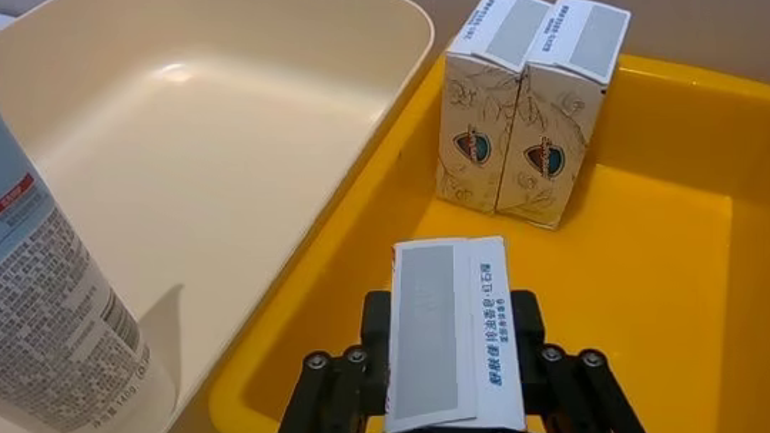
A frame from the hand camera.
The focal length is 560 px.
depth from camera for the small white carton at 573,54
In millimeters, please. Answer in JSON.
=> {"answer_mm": 235}
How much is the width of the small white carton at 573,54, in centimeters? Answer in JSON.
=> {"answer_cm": 3.4}
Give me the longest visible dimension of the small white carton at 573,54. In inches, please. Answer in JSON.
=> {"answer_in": 4.4}
